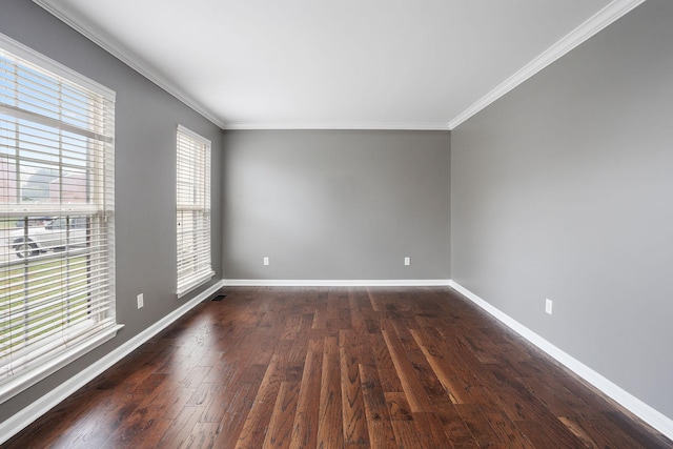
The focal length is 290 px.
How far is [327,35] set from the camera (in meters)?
2.15

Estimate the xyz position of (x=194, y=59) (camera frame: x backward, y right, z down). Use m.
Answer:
(-2.51, -1.23, -1.43)

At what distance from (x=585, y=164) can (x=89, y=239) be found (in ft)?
12.0

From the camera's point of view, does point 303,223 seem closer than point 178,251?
No

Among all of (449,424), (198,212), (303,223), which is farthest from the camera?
(303,223)

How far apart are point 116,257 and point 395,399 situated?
232 cm

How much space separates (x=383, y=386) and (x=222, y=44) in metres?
2.81

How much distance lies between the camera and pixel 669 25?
5.15 feet

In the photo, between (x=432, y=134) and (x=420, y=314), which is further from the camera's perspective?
(x=432, y=134)

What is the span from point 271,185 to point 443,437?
145 inches

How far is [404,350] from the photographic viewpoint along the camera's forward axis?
8.13ft

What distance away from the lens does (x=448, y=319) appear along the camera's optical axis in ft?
10.4

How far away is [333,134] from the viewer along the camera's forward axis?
14.3ft

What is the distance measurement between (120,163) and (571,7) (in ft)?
11.2

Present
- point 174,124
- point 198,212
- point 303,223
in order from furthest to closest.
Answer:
point 303,223 > point 198,212 > point 174,124

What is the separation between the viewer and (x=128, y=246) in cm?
243

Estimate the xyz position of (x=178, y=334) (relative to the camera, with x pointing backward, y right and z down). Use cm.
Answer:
(-279, -152, 106)

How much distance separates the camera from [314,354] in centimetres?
241

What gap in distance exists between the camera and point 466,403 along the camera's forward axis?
1.81 meters

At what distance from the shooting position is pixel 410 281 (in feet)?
14.6

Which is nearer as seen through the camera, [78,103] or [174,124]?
[78,103]

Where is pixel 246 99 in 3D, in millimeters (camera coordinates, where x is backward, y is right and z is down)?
(-3387, -1050, -1461)

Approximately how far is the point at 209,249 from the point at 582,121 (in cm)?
418
